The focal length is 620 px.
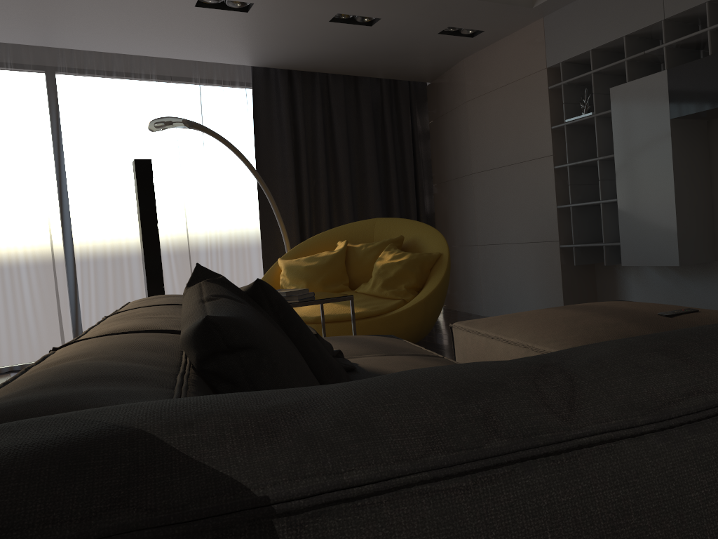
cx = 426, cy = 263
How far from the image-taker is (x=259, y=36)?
486 cm

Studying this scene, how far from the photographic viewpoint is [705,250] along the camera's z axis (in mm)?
4191

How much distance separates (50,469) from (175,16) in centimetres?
462

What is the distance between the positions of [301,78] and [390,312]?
312cm

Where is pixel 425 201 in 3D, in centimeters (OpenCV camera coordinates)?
(-2, -69, 688)

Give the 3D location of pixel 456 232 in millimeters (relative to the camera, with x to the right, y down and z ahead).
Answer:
(309, -323, 6497)

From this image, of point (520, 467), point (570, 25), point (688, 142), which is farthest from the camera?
point (570, 25)

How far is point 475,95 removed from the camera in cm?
583

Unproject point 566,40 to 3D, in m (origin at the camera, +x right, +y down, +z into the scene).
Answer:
(1.08, -1.71, 4.75)

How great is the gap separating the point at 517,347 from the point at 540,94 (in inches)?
125

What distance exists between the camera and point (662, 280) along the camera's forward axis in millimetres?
4643

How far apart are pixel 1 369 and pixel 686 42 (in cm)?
561

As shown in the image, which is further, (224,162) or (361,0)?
(224,162)

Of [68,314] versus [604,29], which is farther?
[68,314]

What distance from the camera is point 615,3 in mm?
4310

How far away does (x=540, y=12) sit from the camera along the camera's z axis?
15.9 ft

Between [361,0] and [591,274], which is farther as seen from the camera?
[591,274]

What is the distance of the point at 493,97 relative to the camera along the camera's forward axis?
5.61m

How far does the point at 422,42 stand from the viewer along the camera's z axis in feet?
17.5

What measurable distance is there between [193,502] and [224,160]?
19.6 ft

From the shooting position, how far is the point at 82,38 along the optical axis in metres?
4.60

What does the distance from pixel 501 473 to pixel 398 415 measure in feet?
0.29

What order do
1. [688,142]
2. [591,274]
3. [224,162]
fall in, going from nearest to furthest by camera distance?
[688,142] → [591,274] → [224,162]
